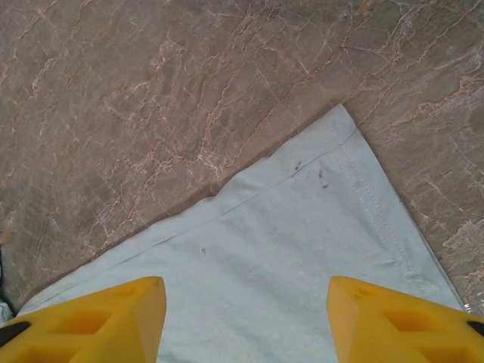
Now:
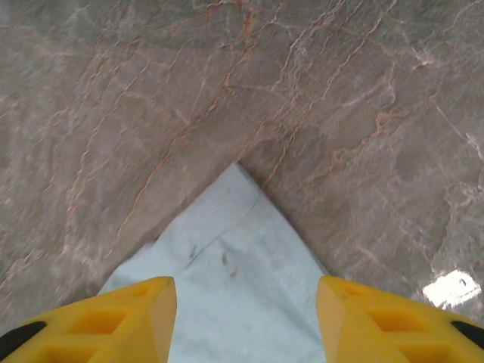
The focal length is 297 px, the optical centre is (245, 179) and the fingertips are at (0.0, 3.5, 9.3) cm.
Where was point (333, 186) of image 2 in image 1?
[414, 130]
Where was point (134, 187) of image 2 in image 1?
[259, 117]
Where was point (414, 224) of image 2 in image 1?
[478, 167]
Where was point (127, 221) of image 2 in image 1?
[249, 141]
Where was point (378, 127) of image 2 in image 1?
[461, 87]
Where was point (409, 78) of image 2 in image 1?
out of view
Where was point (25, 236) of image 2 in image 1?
[172, 145]
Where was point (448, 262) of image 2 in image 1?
out of view
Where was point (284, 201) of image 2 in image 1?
[372, 138]
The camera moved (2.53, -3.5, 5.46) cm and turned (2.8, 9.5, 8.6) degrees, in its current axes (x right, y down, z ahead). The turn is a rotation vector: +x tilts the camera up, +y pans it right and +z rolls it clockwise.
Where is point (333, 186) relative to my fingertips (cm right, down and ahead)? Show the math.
In image 1: (414, 130)
Lens distortion: small
Corrected for the turn = (414, 130) rotated by (-2.8, -9.5, -8.6) degrees = (346, 129)
Disparity in y = 129 - 186 = -57 px
Pixels from centre = 129 - 179 = -50 px
Depth = (focal length × move down - pixels from centre × move ahead) / disparity = (297 × (-3.5) - (-50) × 5.46) / (-57) = (-1039.5 - (-273)) / (-57) = -766.5 / (-57) = 13.4 cm
Right of the camera = (x - centre x) × depth / focal length = (333 - 245) × 13.4 / 297 = 4.0 cm
Down from the camera = (y - centre y) × depth / focal length = (186 - 179) × 13.4 / 297 = 0.3 cm
From the fingertips = (right, down, depth) - fingertips = (4.0, 0.3, 13.4) - (0.0, 3.5, 9.3) = (4.0, -3.2, 4.1) cm
Would the fingertips close on that exact spot? no
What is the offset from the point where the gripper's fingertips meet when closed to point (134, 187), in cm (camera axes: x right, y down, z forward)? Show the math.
In image 1: (259, 117)
Lens distortion: small
Corrected for the turn = (259, 117) rotated by (-2.8, -9.5, -8.6) degrees = (201, 134)
Disparity in x = 201 - 134 = 67 px
Pixels from centre = 201 - 245 = -44 px
Depth = (focal length × move right - pixels from centre × move ahead) / disparity = (297 × 2.53 - (-44) × 5.46) / 67 = (751.41 - (-240.24)) / 67 = 991.65 / 67 = 14.8 cm
Right of the camera = (x - centre x) × depth / focal length = (134 - 245) × 14.8 / 297 = -5.5 cm
Down from the camera = (y - centre y) × depth / focal length = (187 - 179) × 14.8 / 297 = 0.4 cm
From the fingertips = (right, down, depth) - fingertips = (-5.5, 0.4, 14.8) - (0.0, 3.5, 9.3) = (-5.5, -3.1, 5.5) cm
Would the fingertips close on that exact spot? no
